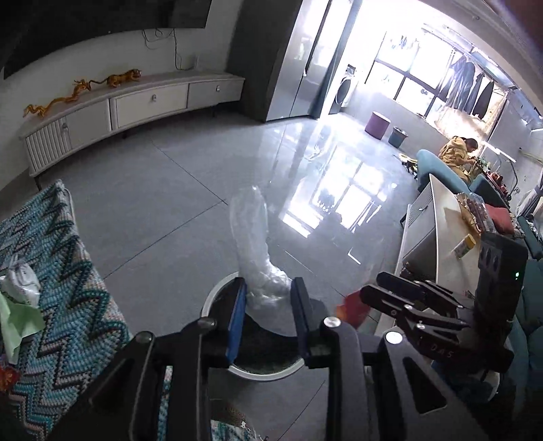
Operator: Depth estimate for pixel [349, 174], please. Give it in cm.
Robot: 152.1
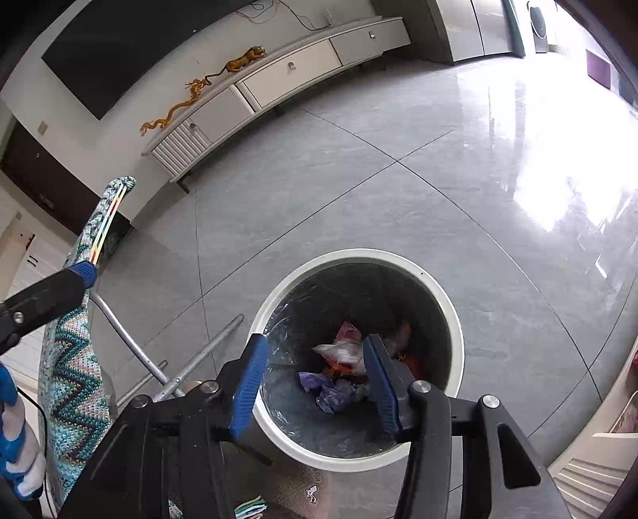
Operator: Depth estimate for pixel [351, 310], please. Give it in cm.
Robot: 37.3
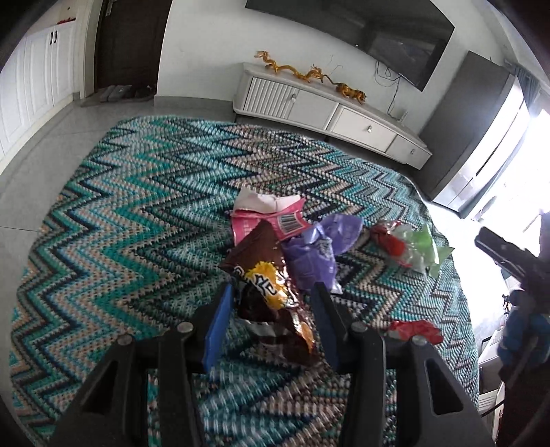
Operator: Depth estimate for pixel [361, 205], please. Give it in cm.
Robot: 27.6
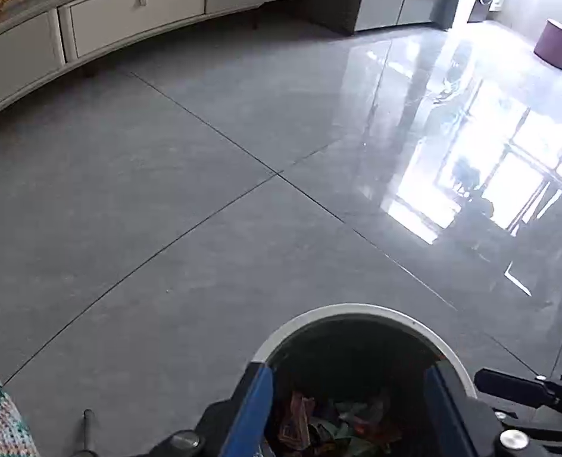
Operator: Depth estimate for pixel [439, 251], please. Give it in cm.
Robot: 78.5
